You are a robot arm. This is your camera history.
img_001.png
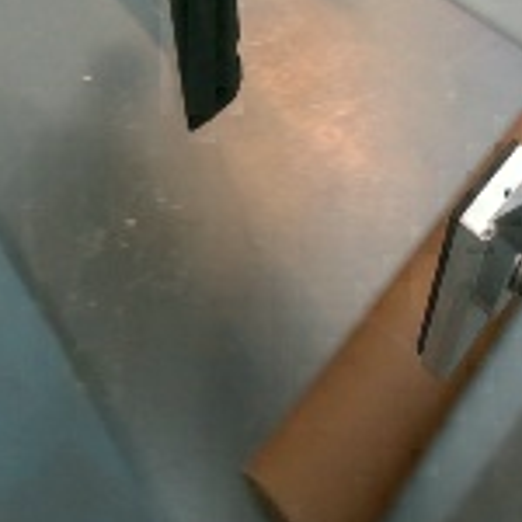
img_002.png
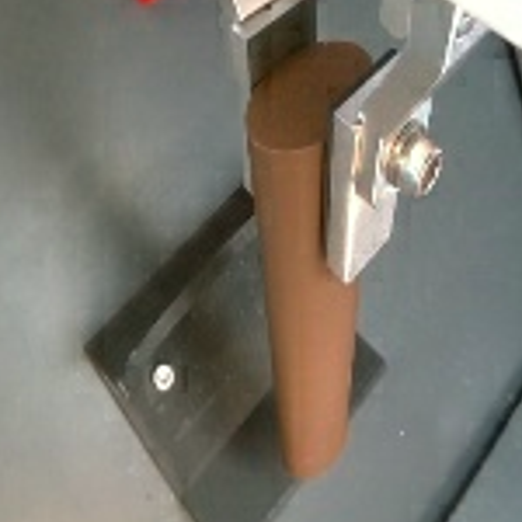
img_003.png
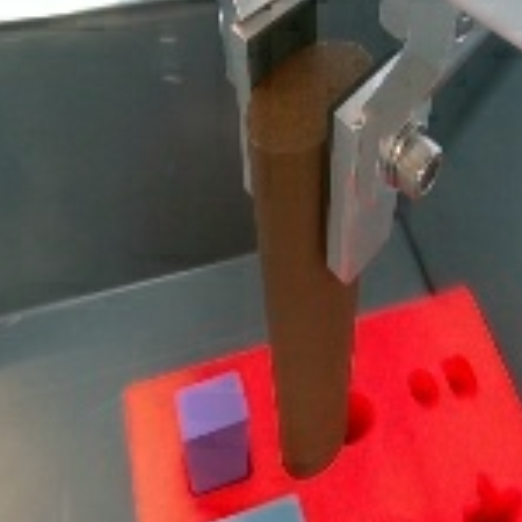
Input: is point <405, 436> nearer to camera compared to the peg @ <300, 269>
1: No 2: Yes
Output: 1: No
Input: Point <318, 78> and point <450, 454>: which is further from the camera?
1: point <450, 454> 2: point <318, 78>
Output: 1: point <450, 454>
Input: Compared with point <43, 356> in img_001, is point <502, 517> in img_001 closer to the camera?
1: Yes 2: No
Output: 1: Yes
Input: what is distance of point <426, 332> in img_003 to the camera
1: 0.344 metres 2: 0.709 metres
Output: 1: 0.344 metres
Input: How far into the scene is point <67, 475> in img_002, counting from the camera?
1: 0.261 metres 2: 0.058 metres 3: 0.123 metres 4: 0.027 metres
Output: 1: 0.261 metres
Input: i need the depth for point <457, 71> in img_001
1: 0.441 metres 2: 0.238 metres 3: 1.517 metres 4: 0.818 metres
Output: 2: 0.238 metres
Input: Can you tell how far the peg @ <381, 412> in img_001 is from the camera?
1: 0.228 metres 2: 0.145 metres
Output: 2: 0.145 metres
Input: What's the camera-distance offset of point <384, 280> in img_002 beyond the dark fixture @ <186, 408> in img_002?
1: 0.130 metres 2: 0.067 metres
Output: 2: 0.067 metres
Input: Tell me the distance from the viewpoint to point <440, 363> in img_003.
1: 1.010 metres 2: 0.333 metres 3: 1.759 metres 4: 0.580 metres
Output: 2: 0.333 metres
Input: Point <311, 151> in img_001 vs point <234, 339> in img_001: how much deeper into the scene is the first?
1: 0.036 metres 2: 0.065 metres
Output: 1: 0.036 metres
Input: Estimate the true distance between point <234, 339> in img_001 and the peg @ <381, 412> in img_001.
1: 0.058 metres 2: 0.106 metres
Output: 1: 0.058 metres
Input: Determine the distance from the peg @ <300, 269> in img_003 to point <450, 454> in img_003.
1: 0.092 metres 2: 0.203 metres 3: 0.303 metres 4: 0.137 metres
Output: 2: 0.203 metres
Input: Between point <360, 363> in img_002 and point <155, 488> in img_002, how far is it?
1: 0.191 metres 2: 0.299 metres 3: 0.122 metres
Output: 3: 0.122 metres
